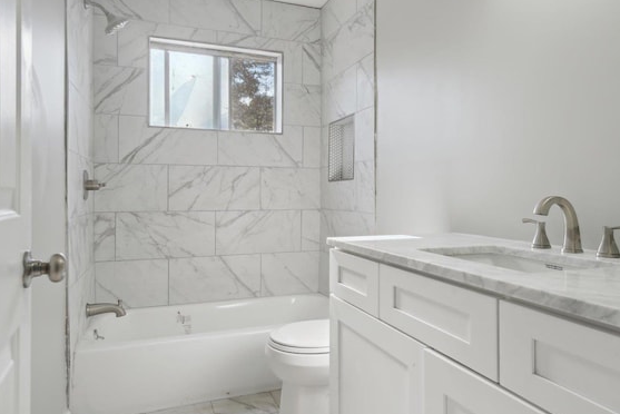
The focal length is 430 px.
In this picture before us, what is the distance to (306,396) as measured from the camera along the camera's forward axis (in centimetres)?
206

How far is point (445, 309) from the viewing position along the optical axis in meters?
1.00

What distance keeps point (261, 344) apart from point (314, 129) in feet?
5.56

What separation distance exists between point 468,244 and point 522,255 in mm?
188

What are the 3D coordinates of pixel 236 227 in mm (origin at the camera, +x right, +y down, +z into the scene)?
(-543, 153, 3203)

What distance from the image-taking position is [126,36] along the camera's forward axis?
294 centimetres

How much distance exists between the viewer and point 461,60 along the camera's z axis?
1.83 meters

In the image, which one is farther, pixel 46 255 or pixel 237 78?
pixel 237 78

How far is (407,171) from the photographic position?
224cm

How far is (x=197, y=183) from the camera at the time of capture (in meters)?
3.11

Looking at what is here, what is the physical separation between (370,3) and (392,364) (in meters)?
2.20

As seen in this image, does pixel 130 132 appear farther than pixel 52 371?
Yes

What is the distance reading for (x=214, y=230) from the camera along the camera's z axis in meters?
3.15

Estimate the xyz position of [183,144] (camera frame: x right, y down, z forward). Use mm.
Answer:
(-900, -447, 3083)

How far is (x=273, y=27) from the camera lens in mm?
3288

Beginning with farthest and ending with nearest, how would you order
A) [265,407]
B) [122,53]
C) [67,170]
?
[122,53] > [265,407] > [67,170]

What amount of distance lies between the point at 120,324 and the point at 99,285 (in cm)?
31

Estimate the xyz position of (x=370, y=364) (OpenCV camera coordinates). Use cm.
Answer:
(19, 50, 135)

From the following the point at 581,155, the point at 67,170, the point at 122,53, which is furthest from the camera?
the point at 122,53

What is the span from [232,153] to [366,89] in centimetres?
112

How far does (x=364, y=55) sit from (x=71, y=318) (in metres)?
2.18

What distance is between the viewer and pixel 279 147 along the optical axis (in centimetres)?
330
